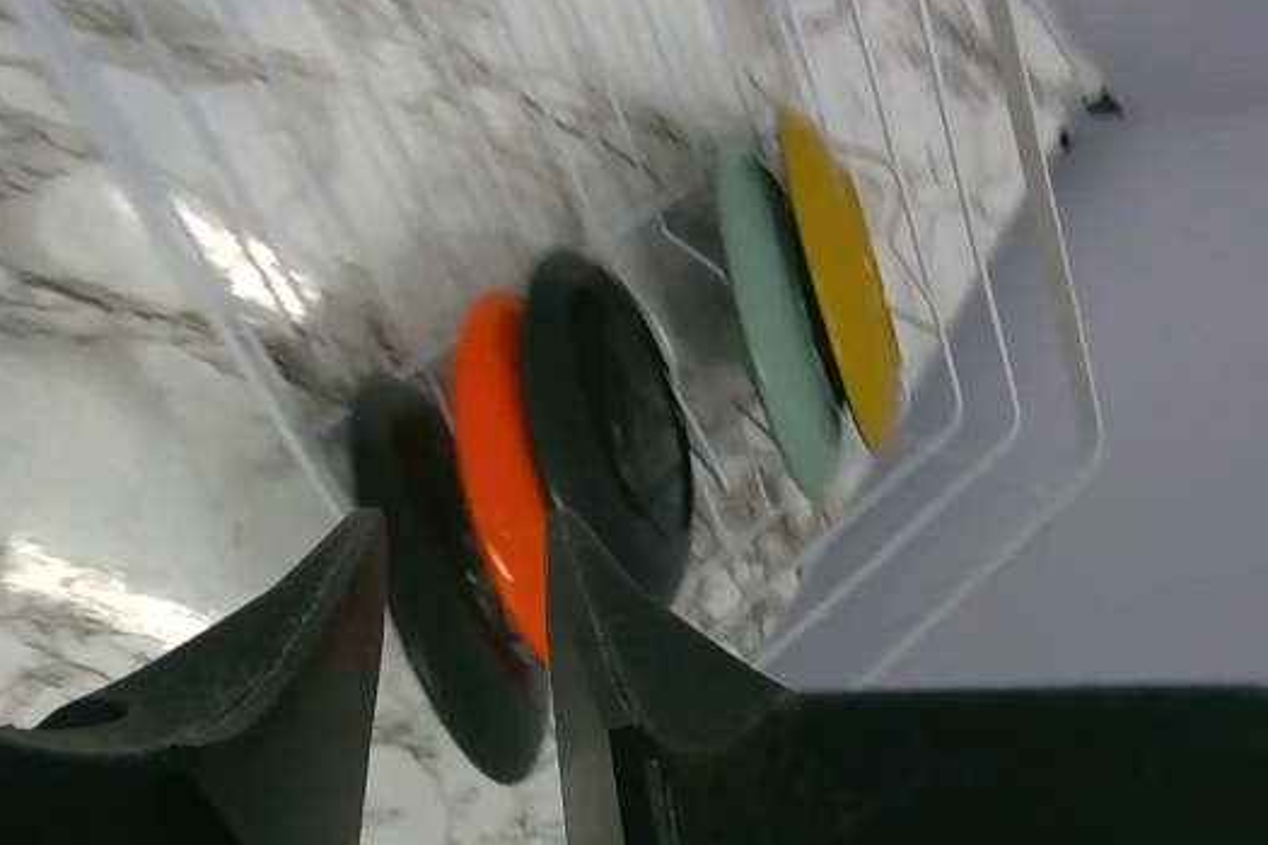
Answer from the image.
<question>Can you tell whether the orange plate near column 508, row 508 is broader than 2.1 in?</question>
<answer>No.</answer>
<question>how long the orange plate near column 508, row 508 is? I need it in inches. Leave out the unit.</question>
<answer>4.8</answer>
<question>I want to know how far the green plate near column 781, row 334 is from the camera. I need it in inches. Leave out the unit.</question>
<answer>13.2</answer>
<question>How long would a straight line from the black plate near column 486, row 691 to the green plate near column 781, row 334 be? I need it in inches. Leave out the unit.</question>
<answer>6.3</answer>
